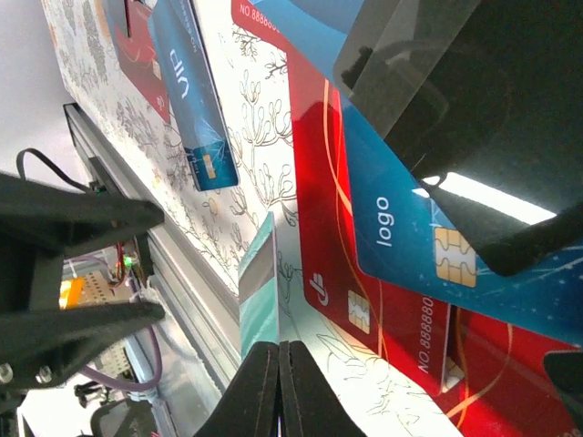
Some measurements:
Q: which way to nudge the arm for the red card near (343, 263), left or right
A: right
Q: Going by the picture from the wrist, should the gripper shift up or shift down to point at the red card near (343, 263)?
A: up
Q: How far past the fingertips, in the pointing direction, is the red card near (343, 263)?
A: 2.2cm
Q: What's the planar correction from the current tool axis to the blue logo card near (436, 237)?
A: right: 3.0cm; up: 3.6cm
